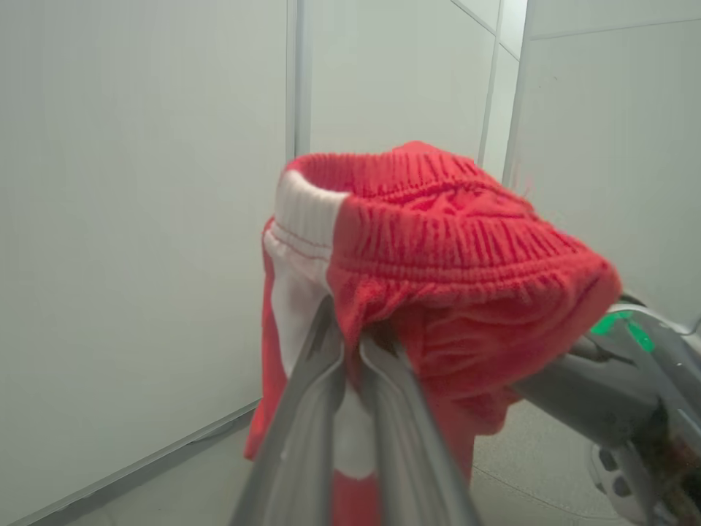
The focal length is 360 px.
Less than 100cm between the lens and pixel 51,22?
Yes.
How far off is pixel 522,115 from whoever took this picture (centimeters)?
Around 110.6cm.
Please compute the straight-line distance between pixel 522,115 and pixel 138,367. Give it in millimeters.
Around 1226mm.
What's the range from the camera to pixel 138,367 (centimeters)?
Around 63.9cm.
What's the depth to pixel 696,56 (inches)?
Around 32.0in.
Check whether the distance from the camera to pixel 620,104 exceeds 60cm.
Yes.
